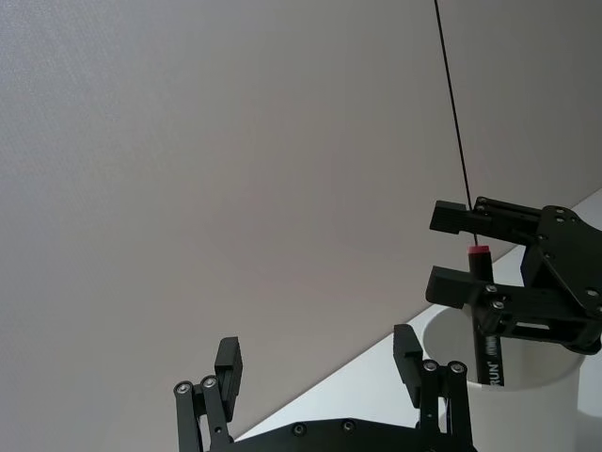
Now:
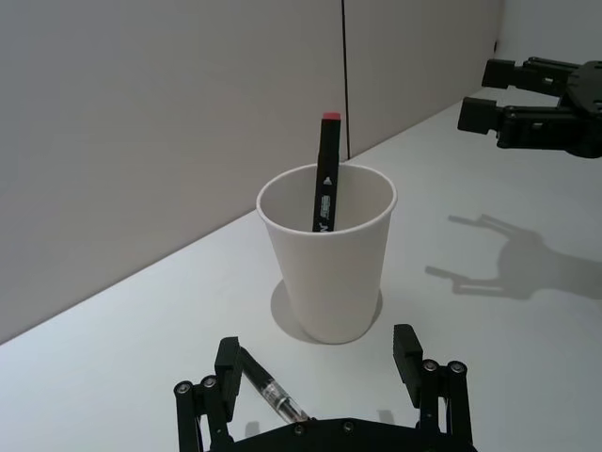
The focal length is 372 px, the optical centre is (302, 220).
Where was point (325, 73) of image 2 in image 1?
[448, 193]
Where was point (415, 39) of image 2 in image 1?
[533, 143]
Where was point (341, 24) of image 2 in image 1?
[458, 146]
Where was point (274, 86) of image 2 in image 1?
[401, 212]
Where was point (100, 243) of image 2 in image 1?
[254, 378]
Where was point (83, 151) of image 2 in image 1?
[244, 294]
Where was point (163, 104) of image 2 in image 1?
[307, 245]
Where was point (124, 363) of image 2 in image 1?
out of view
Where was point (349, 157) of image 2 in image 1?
hidden
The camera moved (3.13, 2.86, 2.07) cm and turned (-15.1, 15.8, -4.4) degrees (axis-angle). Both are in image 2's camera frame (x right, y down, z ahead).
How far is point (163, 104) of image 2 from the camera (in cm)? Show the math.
Match in image 1: (307, 245)
Lens distortion: small
Corrected for the turn = (307, 245) rotated by (15.1, -15.8, 4.4) degrees = (203, 141)
Disparity in x = 203 − 163 = 40 px
Pixels from centre = 203 − 302 = -99 px
Depth = (focal length × move right − pixels from centre × move ahead) ÷ disparity = (372 × 3.13 − (-99) × 2.07) ÷ 40 = (1164.36 − (-204.93)) ÷ 40 = 1369.29 ÷ 40 = 34.2 cm
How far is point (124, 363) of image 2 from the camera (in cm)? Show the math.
Match in image 1: out of view, so can't triangulate
Depth by eye ≈ 27.5 cm
